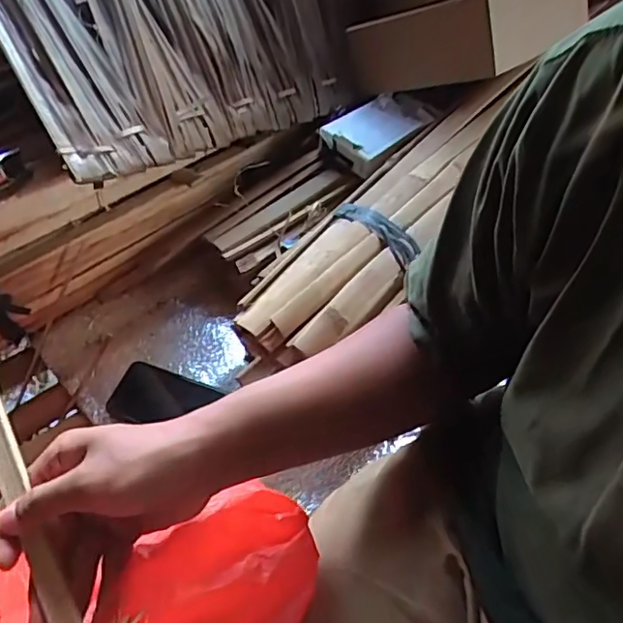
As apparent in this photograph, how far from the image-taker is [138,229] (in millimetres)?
791

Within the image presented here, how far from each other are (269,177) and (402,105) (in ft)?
0.798

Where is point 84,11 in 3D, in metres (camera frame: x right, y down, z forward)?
(-0.290, -0.385, 0.732)

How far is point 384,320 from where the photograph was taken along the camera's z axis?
18.79 inches

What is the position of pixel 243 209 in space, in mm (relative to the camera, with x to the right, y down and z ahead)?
(-97, -145, 813)

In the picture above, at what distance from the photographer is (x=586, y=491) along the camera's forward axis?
292 mm

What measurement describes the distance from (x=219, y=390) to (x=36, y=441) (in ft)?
0.737

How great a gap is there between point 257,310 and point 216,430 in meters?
0.265

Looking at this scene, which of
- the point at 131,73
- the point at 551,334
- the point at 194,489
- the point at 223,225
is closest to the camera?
the point at 551,334

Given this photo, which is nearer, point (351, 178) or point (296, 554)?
point (296, 554)

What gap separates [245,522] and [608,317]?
11.14 inches

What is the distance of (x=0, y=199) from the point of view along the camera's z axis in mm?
653

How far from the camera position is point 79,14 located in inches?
28.81

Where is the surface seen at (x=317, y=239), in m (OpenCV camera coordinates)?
(0.008, -0.087, 0.688)

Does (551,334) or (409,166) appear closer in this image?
(551,334)

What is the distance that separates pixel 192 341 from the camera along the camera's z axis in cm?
76.1

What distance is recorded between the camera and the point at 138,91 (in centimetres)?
70.8

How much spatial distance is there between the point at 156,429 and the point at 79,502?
6.0 cm

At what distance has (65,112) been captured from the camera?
65.1cm

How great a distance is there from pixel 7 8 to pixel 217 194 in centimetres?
33.7

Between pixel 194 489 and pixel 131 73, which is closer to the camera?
pixel 194 489

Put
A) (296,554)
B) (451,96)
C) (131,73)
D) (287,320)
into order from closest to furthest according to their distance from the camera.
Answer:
(296,554) < (287,320) < (131,73) < (451,96)

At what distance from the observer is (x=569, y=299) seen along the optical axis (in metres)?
0.287
